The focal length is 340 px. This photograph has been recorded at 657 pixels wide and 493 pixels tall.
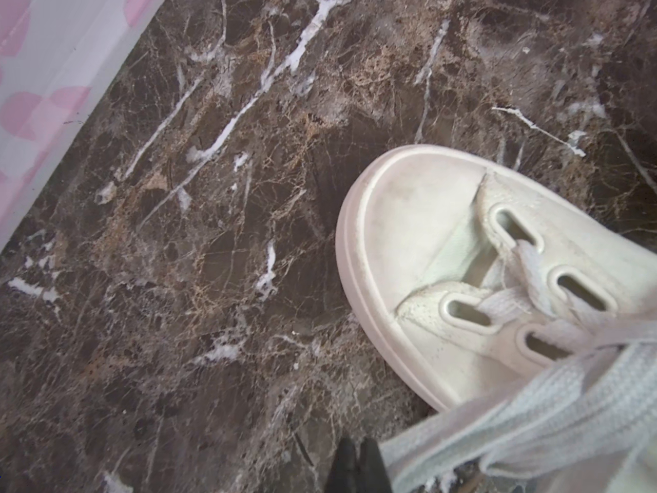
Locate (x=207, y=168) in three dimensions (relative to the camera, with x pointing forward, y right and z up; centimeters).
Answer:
(22.9, -7.6, 4.6)

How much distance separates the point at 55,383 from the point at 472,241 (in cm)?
24.3

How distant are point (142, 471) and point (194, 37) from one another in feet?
0.857

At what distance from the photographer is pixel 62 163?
0.256 metres

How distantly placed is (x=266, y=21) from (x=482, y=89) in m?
0.154

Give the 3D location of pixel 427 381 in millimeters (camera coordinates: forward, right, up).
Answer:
(129, 38, -49)

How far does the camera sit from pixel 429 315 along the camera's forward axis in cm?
13.1

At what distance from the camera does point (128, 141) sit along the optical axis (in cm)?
24.8

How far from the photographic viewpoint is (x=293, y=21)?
9.66 inches

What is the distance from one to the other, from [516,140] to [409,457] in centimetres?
16.8

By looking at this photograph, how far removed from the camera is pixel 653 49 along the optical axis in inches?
7.34

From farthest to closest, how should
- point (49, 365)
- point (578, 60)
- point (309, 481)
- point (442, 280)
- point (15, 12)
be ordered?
1. point (15, 12)
2. point (49, 365)
3. point (578, 60)
4. point (309, 481)
5. point (442, 280)

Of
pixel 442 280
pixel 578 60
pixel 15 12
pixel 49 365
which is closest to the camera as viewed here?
pixel 442 280

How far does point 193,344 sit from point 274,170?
0.106 meters

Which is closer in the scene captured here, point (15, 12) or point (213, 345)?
point (213, 345)

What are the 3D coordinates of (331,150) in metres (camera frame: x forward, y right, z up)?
(0.213, 0.002, 0.054)

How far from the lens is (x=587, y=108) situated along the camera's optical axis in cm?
18.6

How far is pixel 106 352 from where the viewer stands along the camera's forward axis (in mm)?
211

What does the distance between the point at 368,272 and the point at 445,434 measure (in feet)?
0.208

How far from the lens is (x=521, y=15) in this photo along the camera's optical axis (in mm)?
210

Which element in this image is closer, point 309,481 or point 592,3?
point 309,481

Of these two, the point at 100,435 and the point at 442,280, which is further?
the point at 100,435

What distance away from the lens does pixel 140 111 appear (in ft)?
0.831
